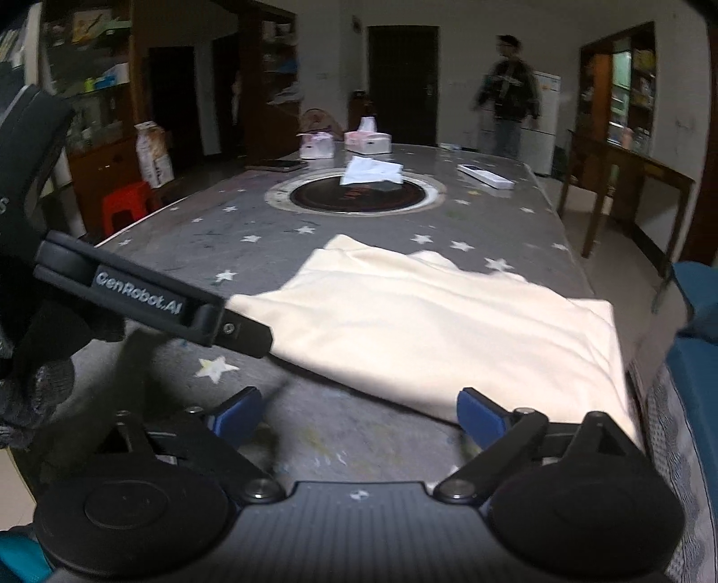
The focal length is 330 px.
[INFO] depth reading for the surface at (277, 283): 0.300 m.
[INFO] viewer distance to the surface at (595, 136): 2.963 m.
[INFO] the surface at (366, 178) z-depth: 0.609 m.
